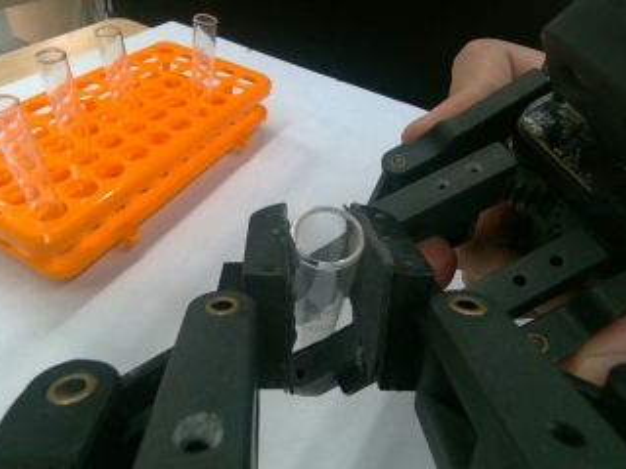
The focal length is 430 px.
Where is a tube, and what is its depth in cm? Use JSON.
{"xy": [0, 106], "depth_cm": 18.1}
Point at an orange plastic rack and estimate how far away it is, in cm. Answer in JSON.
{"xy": [159, 139], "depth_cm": 29.6}
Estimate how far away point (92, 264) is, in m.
0.269
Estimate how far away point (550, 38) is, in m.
0.090
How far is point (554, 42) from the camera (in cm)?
9.0
